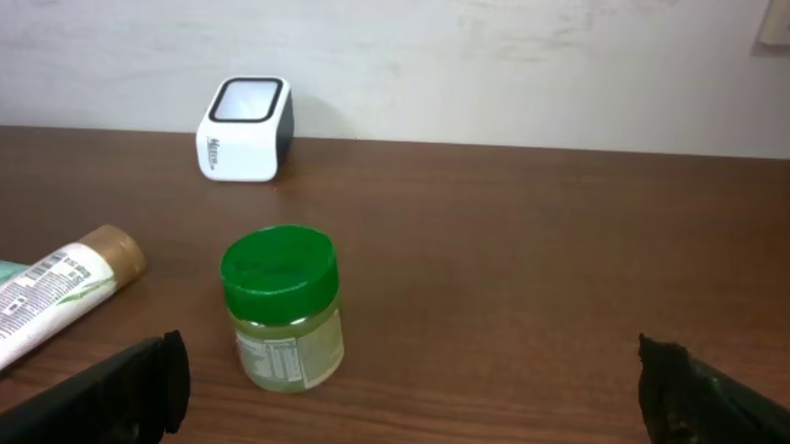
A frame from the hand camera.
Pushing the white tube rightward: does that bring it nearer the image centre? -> Yes
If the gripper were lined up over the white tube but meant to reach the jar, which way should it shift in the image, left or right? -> Right
